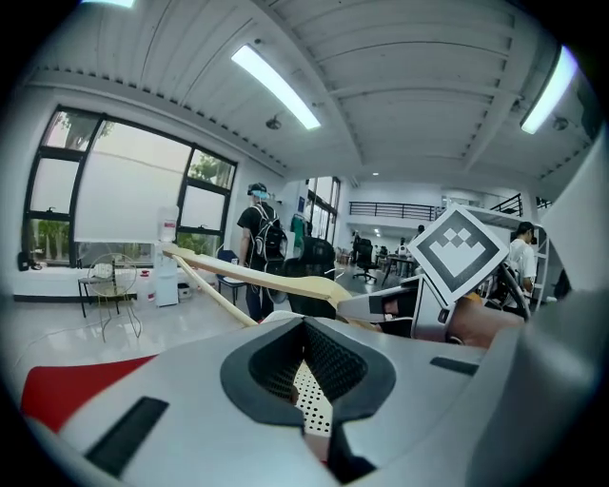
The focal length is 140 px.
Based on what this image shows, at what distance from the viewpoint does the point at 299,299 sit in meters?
0.79

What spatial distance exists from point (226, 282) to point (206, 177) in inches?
80.02

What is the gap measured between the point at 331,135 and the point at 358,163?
29.03 inches

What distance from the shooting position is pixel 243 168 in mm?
2608

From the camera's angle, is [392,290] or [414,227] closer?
[392,290]

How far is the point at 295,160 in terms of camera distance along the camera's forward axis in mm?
3043

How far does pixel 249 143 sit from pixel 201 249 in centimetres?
233.3

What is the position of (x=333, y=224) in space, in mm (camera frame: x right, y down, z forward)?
(1062, -732, 5001)

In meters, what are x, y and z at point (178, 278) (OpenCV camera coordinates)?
(-1.866, 0.502, 1.728)

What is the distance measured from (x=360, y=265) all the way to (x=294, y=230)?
198.5 cm

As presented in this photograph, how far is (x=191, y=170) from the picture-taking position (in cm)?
202.4

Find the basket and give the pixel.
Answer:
(309, 404)

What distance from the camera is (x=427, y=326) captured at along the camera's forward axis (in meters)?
0.09

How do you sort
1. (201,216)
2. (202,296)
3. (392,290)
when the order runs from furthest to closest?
1. (201,216)
2. (202,296)
3. (392,290)

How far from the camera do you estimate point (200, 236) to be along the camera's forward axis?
241.2cm

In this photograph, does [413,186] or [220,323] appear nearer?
[220,323]

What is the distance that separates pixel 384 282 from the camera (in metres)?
3.42

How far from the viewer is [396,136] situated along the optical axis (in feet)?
5.63
